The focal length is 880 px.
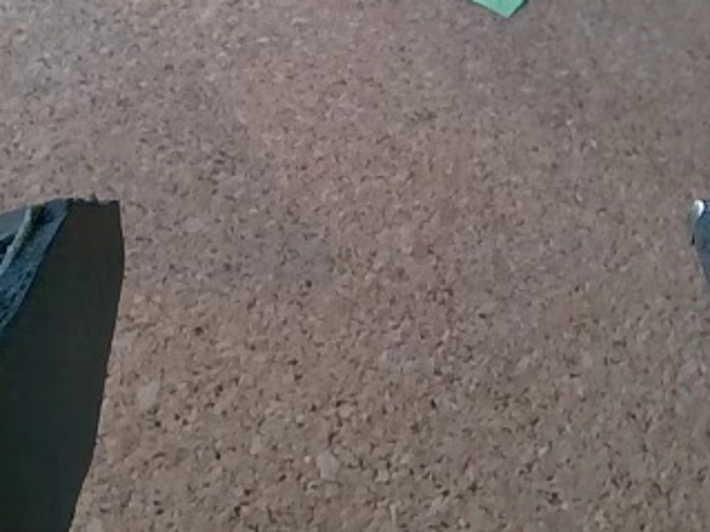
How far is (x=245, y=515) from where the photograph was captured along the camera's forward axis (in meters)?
0.15

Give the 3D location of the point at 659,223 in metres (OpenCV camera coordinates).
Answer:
(0.071, -0.010, 0.207)

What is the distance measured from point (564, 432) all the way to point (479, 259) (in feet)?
0.13

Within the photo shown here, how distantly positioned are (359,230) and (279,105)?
0.04 meters

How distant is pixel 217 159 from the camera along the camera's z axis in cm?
19.4

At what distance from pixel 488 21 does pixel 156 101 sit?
0.325 feet

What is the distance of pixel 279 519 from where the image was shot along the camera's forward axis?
0.492ft

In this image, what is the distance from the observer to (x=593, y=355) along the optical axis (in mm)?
181

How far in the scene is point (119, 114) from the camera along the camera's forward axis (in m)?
0.20

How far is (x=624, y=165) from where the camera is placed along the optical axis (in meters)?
0.22

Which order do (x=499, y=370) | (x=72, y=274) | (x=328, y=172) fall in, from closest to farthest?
(x=72, y=274)
(x=499, y=370)
(x=328, y=172)

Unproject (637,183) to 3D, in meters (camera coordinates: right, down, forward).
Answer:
(0.068, -0.020, 0.214)

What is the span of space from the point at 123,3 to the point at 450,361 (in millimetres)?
125

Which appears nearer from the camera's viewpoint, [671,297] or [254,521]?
[254,521]

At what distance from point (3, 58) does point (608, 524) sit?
16.3 cm

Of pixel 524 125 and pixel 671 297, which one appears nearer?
pixel 671 297

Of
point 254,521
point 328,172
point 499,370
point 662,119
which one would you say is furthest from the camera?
point 662,119

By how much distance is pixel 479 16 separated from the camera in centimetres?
24.4

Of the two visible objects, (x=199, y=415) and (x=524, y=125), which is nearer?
(x=199, y=415)

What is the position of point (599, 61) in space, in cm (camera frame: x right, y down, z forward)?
(6.8, -5.7, 24.1)

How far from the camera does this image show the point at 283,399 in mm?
163

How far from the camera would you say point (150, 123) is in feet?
0.64
